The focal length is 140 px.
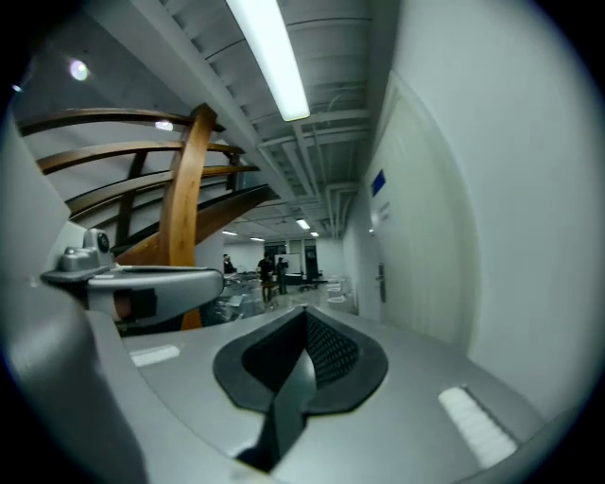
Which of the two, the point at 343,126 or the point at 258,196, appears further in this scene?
the point at 258,196

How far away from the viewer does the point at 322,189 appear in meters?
2.596

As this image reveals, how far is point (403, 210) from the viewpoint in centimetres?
71.4

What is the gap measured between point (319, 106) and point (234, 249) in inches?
181.95

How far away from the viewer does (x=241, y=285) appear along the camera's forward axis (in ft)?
3.794

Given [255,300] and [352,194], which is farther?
[352,194]

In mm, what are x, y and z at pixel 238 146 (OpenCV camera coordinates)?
(-630, -884, 1147)

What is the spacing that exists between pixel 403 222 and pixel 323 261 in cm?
407.4

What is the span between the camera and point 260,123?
1.156m

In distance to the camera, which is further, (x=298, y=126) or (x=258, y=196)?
(x=258, y=196)

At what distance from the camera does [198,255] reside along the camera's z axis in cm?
201.3

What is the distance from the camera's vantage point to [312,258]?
15.826ft

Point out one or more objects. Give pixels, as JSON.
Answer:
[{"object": "hall", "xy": [268, 268]}]

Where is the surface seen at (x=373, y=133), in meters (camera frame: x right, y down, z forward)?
(0.548, -0.837, 0.920)

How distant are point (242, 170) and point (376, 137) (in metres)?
1.203

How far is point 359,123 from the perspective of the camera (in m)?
1.038

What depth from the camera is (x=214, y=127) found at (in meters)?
0.831

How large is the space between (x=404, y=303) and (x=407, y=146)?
88.4 cm
